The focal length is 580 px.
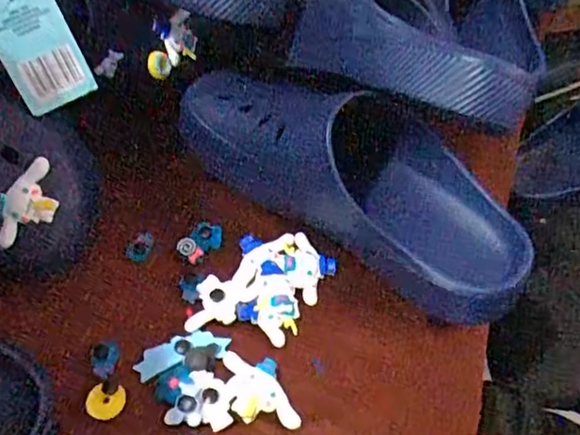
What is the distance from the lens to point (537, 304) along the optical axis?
2.216 feet

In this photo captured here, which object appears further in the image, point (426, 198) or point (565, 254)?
point (565, 254)

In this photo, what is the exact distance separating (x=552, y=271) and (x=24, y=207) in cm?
56.4

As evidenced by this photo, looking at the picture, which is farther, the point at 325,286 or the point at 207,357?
the point at 325,286

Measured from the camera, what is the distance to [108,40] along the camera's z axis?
481 millimetres

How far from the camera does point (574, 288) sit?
666 mm

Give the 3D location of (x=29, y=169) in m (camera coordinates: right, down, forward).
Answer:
(-0.175, -0.033, 0.392)

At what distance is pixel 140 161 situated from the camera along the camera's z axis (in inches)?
19.59

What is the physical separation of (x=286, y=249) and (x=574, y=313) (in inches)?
15.64

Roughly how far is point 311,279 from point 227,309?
6.6 centimetres

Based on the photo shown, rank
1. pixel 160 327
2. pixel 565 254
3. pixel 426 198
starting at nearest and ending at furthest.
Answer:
pixel 160 327, pixel 426 198, pixel 565 254

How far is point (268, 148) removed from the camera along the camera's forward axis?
0.479 m

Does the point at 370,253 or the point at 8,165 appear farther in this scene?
the point at 370,253

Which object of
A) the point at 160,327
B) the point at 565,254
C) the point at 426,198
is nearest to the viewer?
the point at 160,327

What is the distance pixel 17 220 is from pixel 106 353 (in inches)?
4.22

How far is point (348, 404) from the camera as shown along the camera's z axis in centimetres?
38.3

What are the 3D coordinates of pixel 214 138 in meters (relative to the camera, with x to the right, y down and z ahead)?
(-0.064, -0.066, 0.492)

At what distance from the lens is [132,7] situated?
0.496 metres

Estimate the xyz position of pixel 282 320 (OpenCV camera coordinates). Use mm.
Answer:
(-5, 73, 411)

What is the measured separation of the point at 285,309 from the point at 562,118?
0.519 meters

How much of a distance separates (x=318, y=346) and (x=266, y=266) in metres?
0.069

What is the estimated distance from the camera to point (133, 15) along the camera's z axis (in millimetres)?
498

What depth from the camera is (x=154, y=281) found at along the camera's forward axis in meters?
0.437
